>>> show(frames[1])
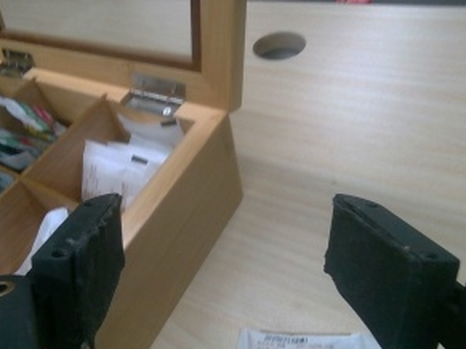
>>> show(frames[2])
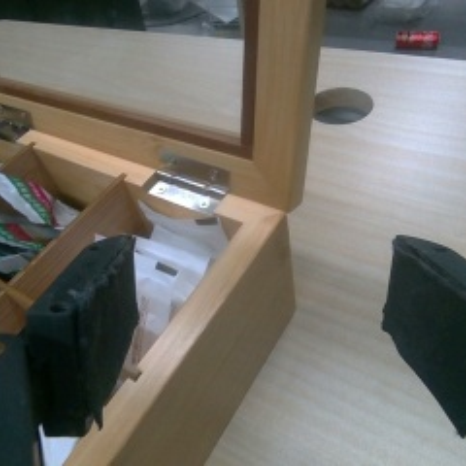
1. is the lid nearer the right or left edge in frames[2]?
left
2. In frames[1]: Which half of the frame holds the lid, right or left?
left
